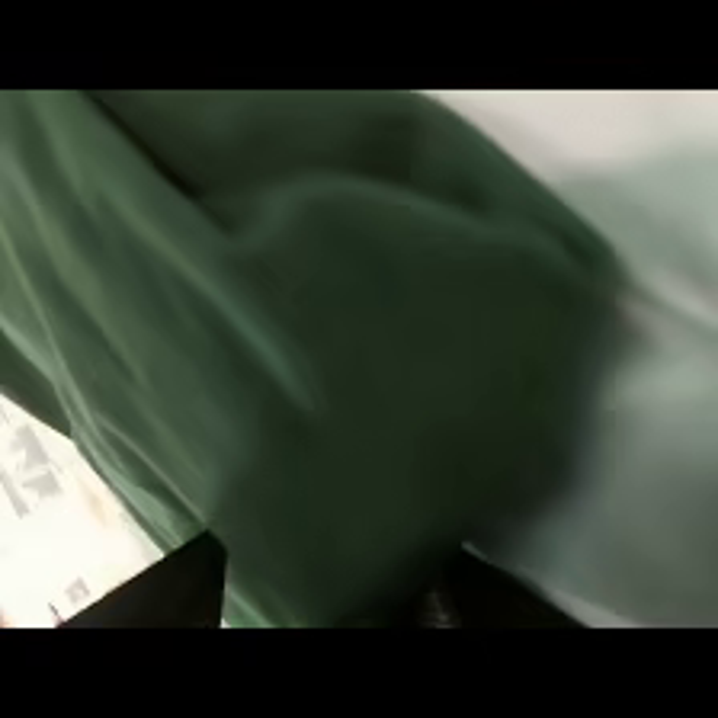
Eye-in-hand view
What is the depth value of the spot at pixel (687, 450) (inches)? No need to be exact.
Depth: 4 inches.
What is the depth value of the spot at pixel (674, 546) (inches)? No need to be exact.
Depth: 5 inches.
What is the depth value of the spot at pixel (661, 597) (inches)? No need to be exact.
Depth: 5 inches.
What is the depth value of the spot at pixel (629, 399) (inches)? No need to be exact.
Depth: 4 inches.
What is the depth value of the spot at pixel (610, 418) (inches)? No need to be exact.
Depth: 4 inches.
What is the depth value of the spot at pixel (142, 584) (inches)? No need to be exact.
Depth: 6 inches.
